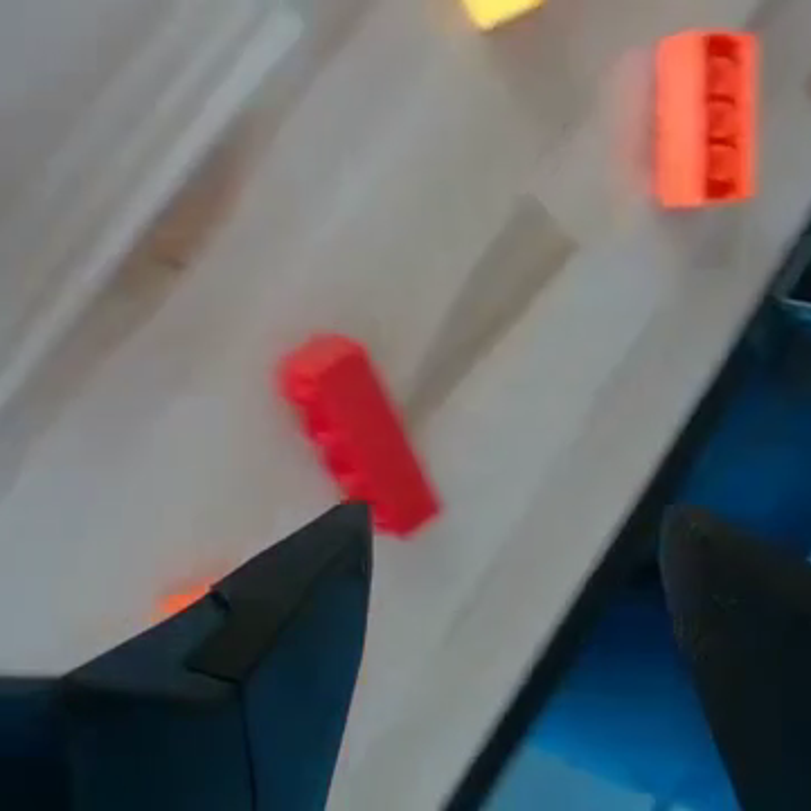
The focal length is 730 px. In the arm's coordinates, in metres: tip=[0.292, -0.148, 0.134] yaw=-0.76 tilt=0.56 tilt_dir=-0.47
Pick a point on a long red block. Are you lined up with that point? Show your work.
Long red block: pixel (334, 393)
Where the gripper would land: (254, 396)
Offset right in the image ≈ 0.018 m
Offset up in the image ≈ 0.003 m
Image right, in the arm's axes = (cos(yaw), sin(yaw)) = (cos(-0.76), sin(-0.76)) = (0.725, -0.689)
Image up, in the arm's axes = (-sin(yaw), cos(yaw)) = (0.689, 0.725)
Move = offset right × image right + offset up × image up = 0.018 × (0.725, -0.689) + 0.003 × (0.689, 0.725) = (0.015, -0.010) m
Target = tip + move = (0.292, -0.148) + (0.015, -0.010) = (0.307, -0.158) m
Distance to move = √(0.015² + (-0.010)²) = 0.018 m
Lined up (within 0.02 m)? 0.018 < 0.02, so yes
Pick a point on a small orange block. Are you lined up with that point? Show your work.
Small orange block: pixel (706, 82)
Where the gripper would land: (254, 396)
Offset right in the image ≈ 0.174 m
Offset up in the image ≈ 0.110 m
Image right, in the arm's axes = (cos(yaw), sin(yaw)) = (cos(-0.76), sin(-0.76)) = (0.725, -0.689)
Image up, in the arm's axes = (-sin(yaw), cos(yaw)) = (0.689, 0.725)
Move = offset right × image right + offset up × image up = 0.174 × (0.725, -0.689) + 0.110 × (0.689, 0.725) = (0.202, -0.040) m
Target = tip + move = (0.292, -0.148) + (0.202, -0.040) = (0.494, -0.188) m
Distance to move = √(0.202² + (-0.040)²) = 0.206 m
Lined up (within 0.02 m)? 0.206 ≥ 0.02, so no
